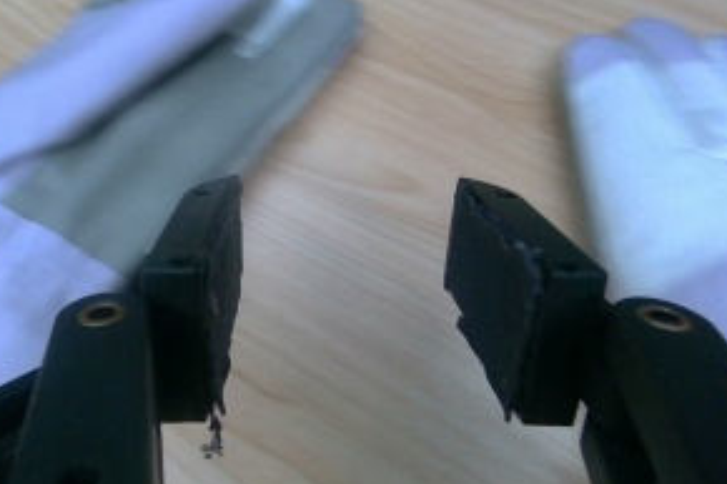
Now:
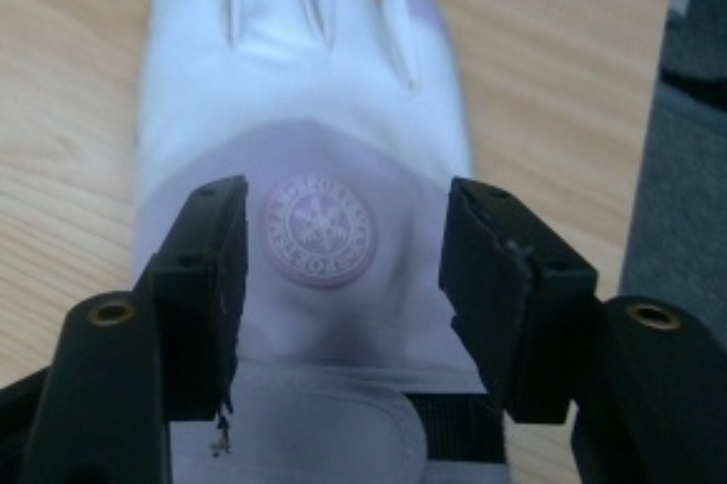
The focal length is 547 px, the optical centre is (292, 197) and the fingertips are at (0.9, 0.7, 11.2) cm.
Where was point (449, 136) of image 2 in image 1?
out of view
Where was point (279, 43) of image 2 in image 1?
out of view
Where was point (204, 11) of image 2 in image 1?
[649, 111]
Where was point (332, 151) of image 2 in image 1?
out of view
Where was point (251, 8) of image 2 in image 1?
[706, 113]
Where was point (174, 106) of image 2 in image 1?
[656, 207]
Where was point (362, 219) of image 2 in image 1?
out of view
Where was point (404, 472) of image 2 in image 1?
out of view
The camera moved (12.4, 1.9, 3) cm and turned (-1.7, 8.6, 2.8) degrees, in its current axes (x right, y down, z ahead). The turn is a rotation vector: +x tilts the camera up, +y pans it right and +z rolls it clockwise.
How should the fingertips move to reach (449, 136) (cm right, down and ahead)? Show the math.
Same point in image 1: out of view, so can't triangulate
Depth by eye ≈ 17.1 cm
Right of the camera = (x - centre x) · depth / focal length = (449 - 292) · 17.1 / 547 = 4.9 cm
Down from the camera = (y - centre y) · depth / focal length = (136 - 197) · 17.1 / 547 = -1.9 cm
Offset = (right, down, depth) - fingertips = (4.9, -1.9, 17.1) - (0.9, 0.7, 11.2) = (4.0, -2.6, 5.9) cm
If I closed now, would that point be between the fingertips? no
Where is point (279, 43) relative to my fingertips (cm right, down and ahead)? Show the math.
Same point in image 1: out of view, so can't triangulate
Depth by eye ≈ 16.5 cm
Right of the camera = (x - centre x) · depth / focal length = (279 - 292) · 16.5 / 547 = -0.4 cm
Down from the camera = (y - centre y) · depth / focal length = (43 - 197) · 16.5 / 547 = -4.6 cm
Offset = (right, down, depth) - fingertips = (-0.4, -4.6, 16.5) - (0.9, 0.7, 11.2) = (-1.3, -5.3, 5.3) cm
If I closed now, would that point be between the fingertips? no
